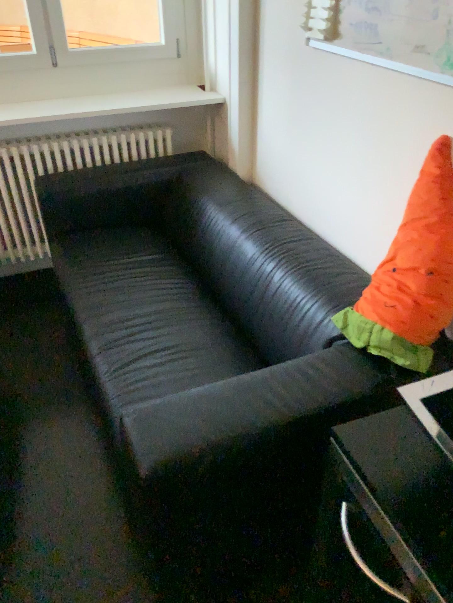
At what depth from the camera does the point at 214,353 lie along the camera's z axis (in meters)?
1.63

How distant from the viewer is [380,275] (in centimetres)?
129

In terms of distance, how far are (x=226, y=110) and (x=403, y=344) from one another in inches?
62.9

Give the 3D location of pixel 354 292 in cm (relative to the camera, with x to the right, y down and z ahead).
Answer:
(38, -1, 148)

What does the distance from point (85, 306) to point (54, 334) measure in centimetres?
62

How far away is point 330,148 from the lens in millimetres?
1669

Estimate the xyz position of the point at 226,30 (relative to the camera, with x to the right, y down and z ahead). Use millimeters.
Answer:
(4, -1118, 2109)

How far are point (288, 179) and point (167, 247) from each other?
2.05ft

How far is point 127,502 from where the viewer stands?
143 cm

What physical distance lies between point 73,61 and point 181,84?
551 millimetres

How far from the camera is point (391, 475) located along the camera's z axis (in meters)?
0.66

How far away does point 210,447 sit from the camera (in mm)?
1024

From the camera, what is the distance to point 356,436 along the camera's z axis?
713 millimetres

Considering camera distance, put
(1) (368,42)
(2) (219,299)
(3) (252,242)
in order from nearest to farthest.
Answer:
(1) (368,42), (3) (252,242), (2) (219,299)

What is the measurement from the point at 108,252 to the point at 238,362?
2.92 feet

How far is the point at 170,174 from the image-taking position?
2389mm

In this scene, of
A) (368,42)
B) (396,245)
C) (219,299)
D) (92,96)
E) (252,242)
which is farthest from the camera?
(92,96)

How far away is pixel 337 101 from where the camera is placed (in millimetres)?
1570

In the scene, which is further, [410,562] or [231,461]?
[231,461]

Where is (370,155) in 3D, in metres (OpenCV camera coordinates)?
(0.43, -0.41, 1.47)

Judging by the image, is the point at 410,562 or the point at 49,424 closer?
the point at 410,562

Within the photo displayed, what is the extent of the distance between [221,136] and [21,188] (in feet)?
3.50

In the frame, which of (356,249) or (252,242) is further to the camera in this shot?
(252,242)
